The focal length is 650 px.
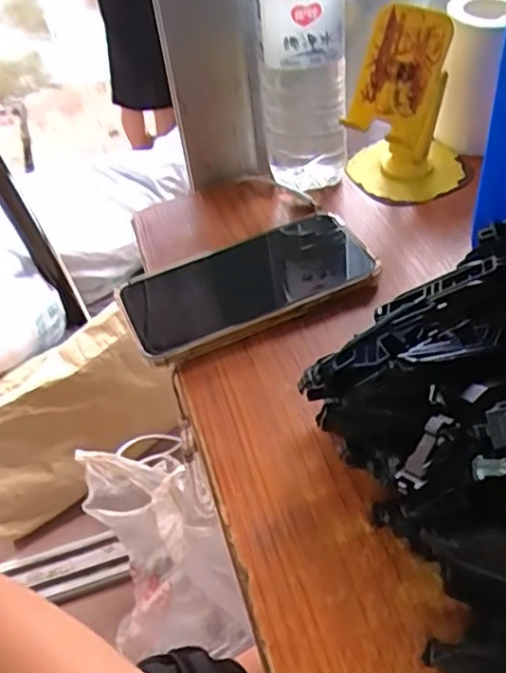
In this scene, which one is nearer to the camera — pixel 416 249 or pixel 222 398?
pixel 222 398

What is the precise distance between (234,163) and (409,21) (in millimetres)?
182

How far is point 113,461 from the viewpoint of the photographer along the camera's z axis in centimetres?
79.7

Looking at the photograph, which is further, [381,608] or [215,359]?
[215,359]

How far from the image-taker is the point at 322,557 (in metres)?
0.311

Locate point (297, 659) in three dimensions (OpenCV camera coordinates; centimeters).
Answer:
(1.9, 13.9, 28.3)

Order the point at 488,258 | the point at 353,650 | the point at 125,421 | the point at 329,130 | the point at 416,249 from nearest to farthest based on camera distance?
the point at 353,650 → the point at 488,258 → the point at 329,130 → the point at 416,249 → the point at 125,421

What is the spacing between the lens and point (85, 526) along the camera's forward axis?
993mm

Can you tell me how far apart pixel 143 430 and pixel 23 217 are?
413 mm

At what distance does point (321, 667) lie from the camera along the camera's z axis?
0.916 ft

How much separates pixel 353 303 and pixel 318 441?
0.372ft

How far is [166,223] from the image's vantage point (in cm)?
50.6

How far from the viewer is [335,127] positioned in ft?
1.617

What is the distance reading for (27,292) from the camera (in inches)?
44.06

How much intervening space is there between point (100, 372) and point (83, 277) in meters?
0.380

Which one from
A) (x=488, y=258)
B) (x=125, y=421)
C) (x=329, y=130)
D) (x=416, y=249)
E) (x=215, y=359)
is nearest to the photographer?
(x=488, y=258)

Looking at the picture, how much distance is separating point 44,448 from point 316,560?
0.722m

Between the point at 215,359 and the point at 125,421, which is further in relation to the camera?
the point at 125,421

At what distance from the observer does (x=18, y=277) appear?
1.108m

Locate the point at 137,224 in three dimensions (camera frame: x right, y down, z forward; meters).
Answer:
(-0.089, -0.087, 0.503)

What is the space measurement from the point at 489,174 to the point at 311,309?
136mm

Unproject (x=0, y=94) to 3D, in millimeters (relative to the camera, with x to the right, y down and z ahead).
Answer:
(-882, -848, 2263)

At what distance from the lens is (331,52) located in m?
0.449
